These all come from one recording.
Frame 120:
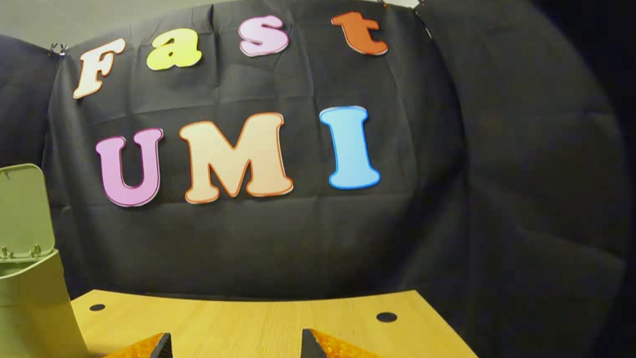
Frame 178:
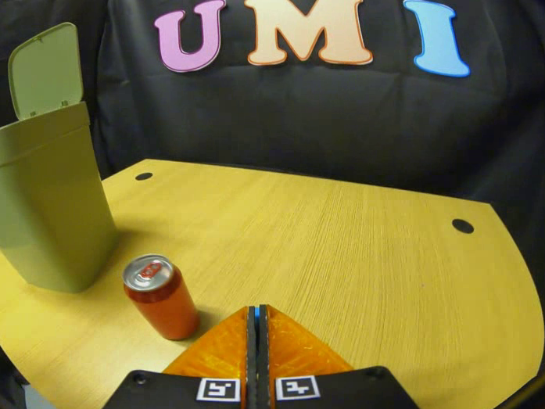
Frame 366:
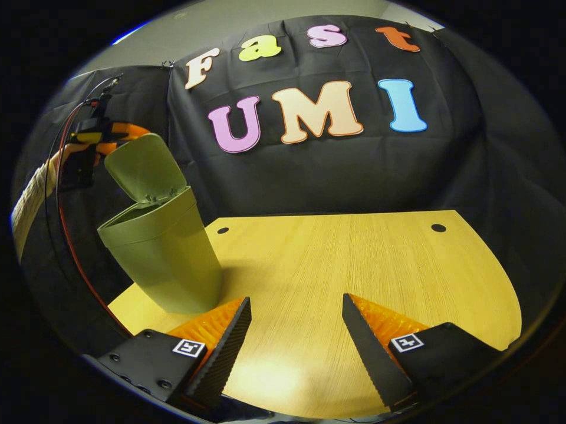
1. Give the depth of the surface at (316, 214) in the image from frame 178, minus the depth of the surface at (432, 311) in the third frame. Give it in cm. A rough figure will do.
24 cm
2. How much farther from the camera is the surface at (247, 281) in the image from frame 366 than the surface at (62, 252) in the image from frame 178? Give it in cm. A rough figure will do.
20 cm
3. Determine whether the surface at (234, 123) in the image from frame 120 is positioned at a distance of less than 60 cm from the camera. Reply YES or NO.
NO
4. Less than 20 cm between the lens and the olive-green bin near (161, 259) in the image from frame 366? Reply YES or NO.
NO
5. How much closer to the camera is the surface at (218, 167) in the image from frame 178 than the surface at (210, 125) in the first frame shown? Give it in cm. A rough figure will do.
13 cm
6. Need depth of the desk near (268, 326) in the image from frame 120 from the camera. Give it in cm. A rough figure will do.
53 cm
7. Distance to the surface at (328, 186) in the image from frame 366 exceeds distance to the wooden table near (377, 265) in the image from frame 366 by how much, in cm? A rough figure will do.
38 cm
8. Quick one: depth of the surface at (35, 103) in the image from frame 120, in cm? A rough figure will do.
72 cm
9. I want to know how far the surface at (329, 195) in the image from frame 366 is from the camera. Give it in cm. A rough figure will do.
80 cm
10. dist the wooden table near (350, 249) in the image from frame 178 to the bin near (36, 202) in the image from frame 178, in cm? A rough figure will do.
45 cm
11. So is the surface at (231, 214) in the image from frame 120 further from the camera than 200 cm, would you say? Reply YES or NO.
NO
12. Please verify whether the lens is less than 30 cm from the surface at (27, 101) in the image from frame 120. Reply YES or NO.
NO
